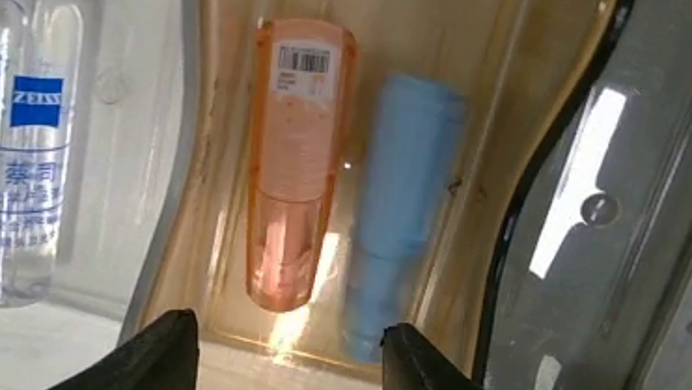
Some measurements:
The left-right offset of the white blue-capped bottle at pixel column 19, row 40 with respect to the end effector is 6.9cm left.
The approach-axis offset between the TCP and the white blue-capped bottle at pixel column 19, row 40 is 7.5cm.
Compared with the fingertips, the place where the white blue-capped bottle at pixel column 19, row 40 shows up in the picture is higher.
